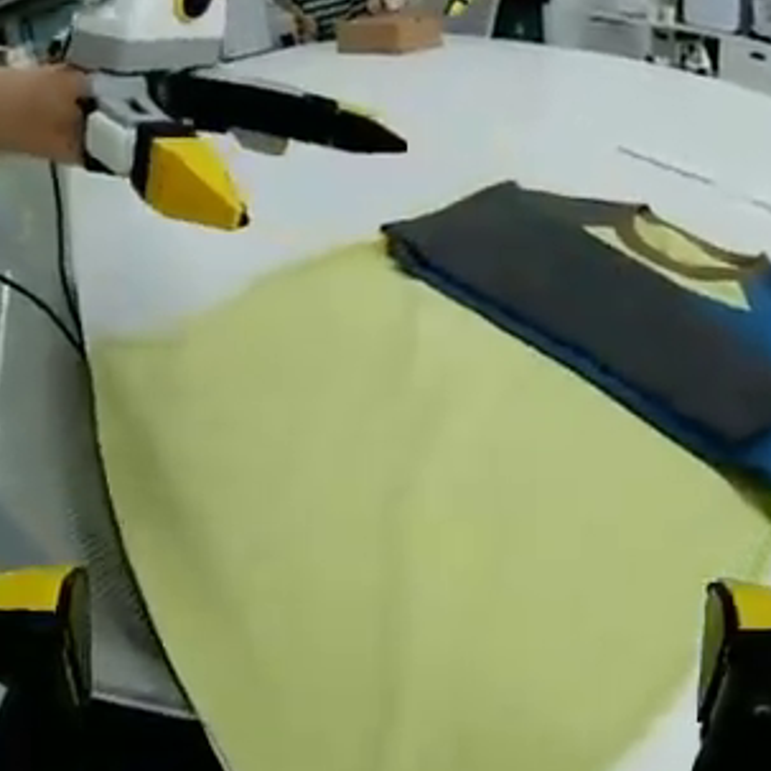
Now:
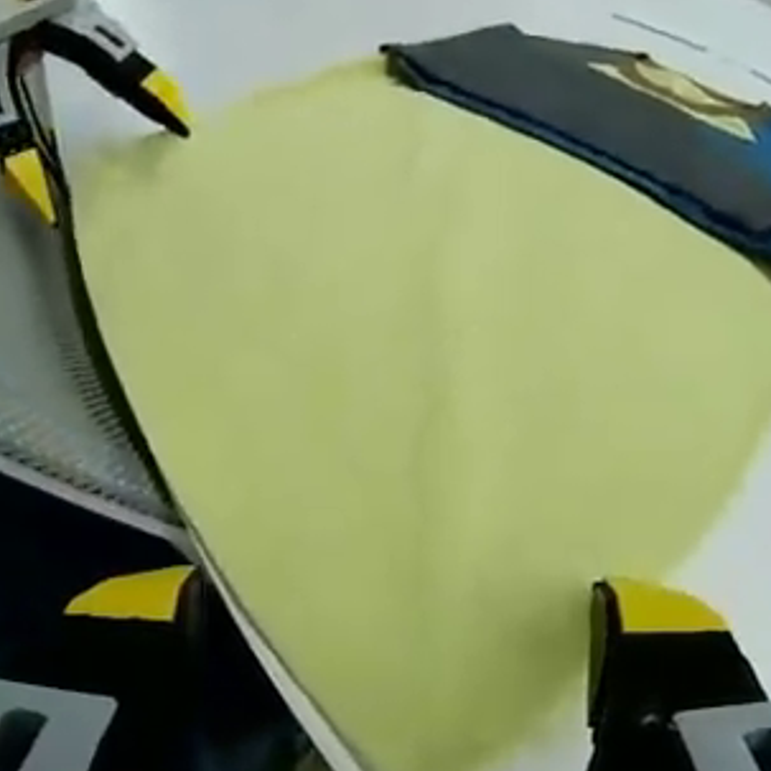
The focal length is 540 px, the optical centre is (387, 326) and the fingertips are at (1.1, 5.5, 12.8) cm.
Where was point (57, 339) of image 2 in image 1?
[85, 538]
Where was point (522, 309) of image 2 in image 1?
[482, 549]
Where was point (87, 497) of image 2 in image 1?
[124, 700]
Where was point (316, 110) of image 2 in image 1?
[315, 302]
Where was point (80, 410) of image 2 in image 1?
[114, 624]
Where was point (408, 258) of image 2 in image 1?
[386, 492]
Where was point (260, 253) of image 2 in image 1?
[257, 482]
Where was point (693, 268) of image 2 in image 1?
[652, 497]
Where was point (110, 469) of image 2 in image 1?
[142, 677]
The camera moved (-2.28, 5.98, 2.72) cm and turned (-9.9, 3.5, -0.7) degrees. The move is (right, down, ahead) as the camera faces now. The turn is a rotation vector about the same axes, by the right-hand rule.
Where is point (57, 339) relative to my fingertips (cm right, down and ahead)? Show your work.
Same point in image 1: (85, 538)
Lens distortion: too large to triangulate
Estimated depth ≈ 18.5 cm
Right of the camera ≈ -13.1 cm
Down from the camera ≈ 0.5 cm
From the fingertips = (right, down, depth) − fingertips = (-13.1, 0.5, 18.5) − (1.1, 5.5, 12.8) = (-14.2, -5.0, 5.7) cm
Between the fingers? no
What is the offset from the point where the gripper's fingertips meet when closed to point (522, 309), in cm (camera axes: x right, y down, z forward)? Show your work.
Same point in image 1: (482, 549)
Lens distortion: too large to triangulate
Estimated depth ≈ 18.1 cm
Right of the camera = (x − centre x) × depth / focal length = (522 − 387) × 18.1 / 540 = 4.5 cm
Down from the camera = (y − centre y) × depth / focal length = (309 − 326) × 18.1 / 540 = -0.6 cm
From the fingertips = (right, down, depth) − fingertips = (4.5, -0.6, 18.1) − (1.1, 5.5, 12.8) = (3.4, -6.1, 5.3) cm
Between the fingers? no
